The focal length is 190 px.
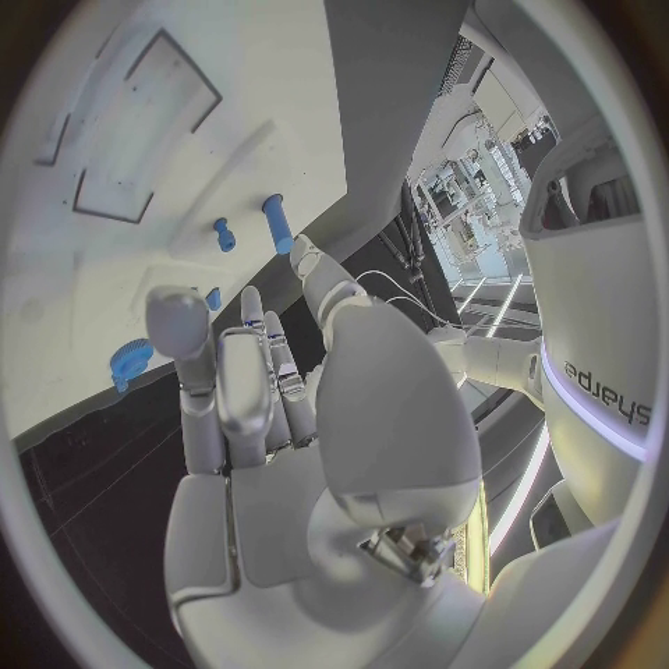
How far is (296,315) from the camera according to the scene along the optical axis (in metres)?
0.744

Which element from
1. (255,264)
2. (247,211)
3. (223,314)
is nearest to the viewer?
(247,211)

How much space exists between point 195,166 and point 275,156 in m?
0.060

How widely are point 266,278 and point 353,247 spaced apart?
0.341 meters

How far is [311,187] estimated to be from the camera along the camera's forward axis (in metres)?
0.183

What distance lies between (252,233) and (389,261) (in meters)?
0.604

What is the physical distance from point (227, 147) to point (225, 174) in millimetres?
18

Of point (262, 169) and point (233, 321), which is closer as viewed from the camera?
point (262, 169)

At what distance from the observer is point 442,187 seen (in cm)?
254.9

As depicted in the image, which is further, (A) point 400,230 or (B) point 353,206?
(A) point 400,230

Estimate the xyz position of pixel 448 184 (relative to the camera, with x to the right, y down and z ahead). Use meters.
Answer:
(2.097, -2.087, 2.503)

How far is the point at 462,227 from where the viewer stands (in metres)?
2.577

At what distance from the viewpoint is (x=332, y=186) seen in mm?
206

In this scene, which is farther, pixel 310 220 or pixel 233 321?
pixel 233 321

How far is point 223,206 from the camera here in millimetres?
121

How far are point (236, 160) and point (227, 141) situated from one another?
1.5 cm

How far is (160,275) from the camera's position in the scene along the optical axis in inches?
4.90

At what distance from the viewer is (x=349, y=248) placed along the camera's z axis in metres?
0.551

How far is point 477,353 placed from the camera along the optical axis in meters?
0.340

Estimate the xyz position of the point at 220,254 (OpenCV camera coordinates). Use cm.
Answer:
(-10.8, -6.5, 16.7)

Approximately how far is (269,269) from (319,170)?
171 mm

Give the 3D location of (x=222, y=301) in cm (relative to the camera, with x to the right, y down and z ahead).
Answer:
(-16.2, -4.0, 26.3)

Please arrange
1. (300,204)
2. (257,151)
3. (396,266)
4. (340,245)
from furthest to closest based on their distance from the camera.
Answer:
(396,266) > (340,245) > (300,204) > (257,151)
